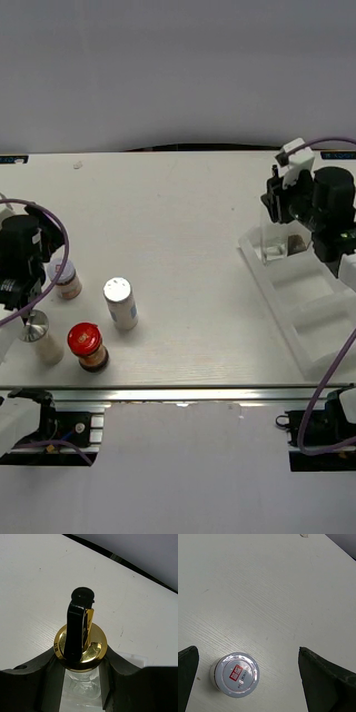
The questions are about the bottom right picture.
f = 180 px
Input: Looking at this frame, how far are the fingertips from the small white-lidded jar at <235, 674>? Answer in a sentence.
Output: The gap from the gripper tips to the small white-lidded jar at <235, 674> is around 4.1 inches.
